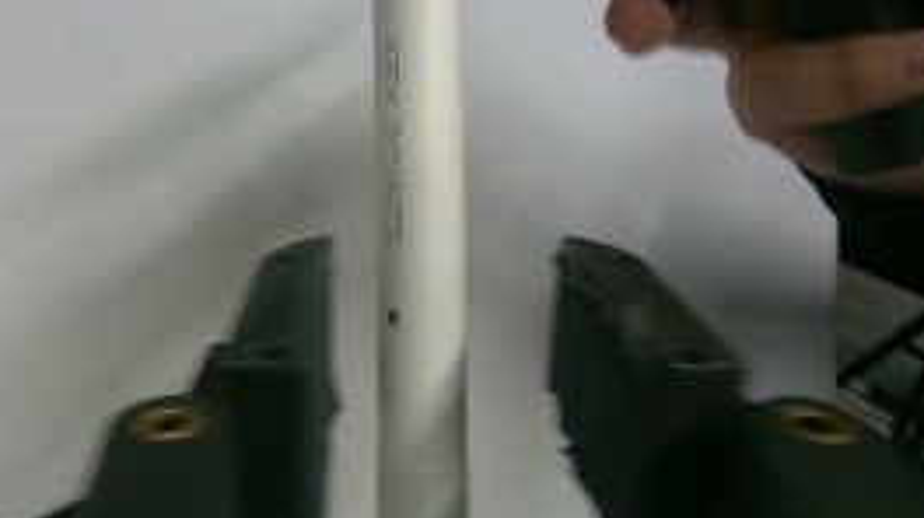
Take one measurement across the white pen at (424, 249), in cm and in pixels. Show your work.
Real size ~ 1.1 cm
Opposite edges: (382, 250), (463, 249)
Apparent size = sqrt((463 - 382)**2 + (250 - 249)**2) = 81 px
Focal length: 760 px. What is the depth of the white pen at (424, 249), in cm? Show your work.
Depth = focal length * real size / apparent size = 760 * 1.1 / 81 = 10.3 cm
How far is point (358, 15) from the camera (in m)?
0.364
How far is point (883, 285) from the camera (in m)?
1.261
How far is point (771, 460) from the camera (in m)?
0.064
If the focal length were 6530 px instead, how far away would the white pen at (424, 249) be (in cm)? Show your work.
Depth = focal length * real size / apparent size = 6530 * 1.1 / 81 = 88.7 cm
